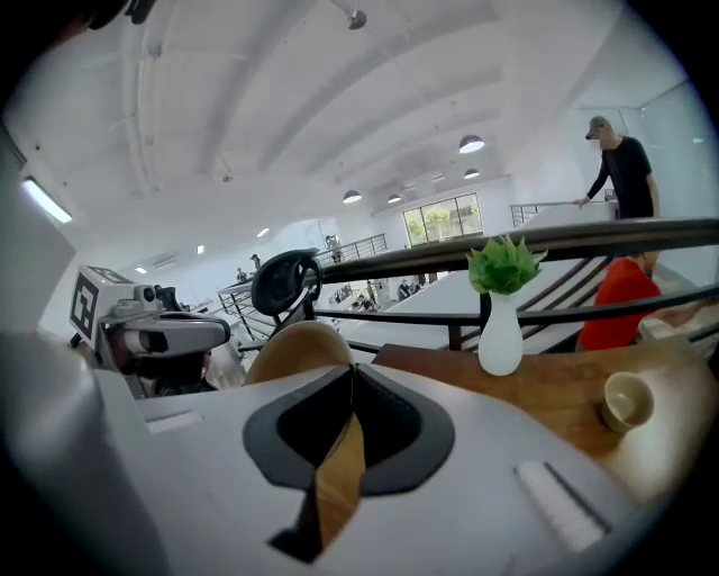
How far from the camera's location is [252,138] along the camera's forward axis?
99.84 inches

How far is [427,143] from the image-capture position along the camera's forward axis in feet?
13.648

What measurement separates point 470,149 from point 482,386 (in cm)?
406.4

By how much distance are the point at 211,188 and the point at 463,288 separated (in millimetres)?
5468

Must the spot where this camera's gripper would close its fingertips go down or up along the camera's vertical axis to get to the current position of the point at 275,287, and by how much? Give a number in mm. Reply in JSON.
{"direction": "up", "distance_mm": 37}

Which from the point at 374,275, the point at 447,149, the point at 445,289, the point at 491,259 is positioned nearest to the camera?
the point at 491,259

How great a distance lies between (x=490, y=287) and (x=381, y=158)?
5.950 metres

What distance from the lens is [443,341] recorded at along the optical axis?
2135 millimetres

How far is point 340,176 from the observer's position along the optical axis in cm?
528.1

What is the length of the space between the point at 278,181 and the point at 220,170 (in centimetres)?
166.7

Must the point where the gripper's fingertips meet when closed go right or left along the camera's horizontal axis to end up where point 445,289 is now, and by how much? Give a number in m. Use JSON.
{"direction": "right", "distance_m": 1.153}

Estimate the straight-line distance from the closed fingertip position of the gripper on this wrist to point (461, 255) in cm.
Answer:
44.2

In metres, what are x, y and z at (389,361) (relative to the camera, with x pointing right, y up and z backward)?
(0.107, -0.251, -0.497)

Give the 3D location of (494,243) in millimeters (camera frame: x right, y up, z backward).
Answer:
(263, 71, -264)

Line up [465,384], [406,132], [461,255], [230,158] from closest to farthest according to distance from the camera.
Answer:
[465,384], [461,255], [230,158], [406,132]

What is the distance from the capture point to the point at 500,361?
289mm

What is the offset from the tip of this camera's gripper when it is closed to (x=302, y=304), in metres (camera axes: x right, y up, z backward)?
(-0.150, -0.016, -0.391)

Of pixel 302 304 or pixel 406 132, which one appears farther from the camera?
pixel 406 132

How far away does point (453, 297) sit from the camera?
1.958 meters

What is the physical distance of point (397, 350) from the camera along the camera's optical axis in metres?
0.533

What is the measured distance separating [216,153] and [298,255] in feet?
13.496

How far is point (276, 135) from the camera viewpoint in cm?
275.9

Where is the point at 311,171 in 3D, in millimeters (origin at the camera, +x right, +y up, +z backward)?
(-1307, 3319, -4551)

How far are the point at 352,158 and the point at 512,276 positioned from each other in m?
5.572

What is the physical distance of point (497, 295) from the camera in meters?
0.284

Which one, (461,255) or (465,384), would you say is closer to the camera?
(465,384)

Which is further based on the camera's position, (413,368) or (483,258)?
(413,368)
